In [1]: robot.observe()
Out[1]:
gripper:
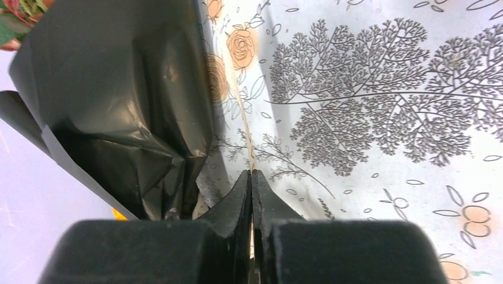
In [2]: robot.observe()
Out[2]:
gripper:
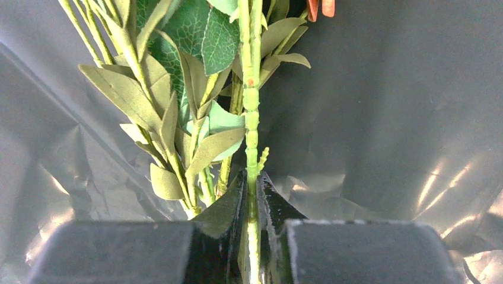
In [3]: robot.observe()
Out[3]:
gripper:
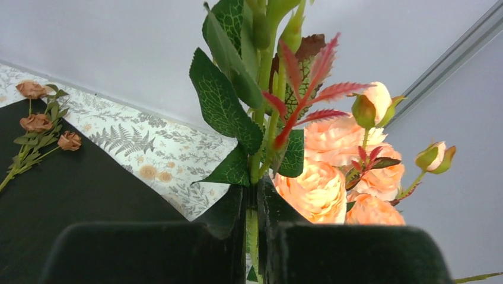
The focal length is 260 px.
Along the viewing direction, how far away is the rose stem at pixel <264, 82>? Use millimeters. 99
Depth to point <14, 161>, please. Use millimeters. 515
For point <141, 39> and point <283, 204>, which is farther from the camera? point <141, 39>
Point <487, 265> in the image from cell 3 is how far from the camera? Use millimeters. 364
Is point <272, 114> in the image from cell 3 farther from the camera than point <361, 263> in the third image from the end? Yes
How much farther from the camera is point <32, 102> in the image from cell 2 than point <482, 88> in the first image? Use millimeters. 94
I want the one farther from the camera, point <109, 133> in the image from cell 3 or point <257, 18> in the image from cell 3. point <109, 133> in the image from cell 3
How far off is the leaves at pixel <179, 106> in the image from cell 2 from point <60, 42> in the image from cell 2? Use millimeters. 125
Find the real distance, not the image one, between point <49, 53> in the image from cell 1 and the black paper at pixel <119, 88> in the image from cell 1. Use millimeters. 50
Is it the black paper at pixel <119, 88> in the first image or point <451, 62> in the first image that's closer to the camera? point <451, 62> in the first image
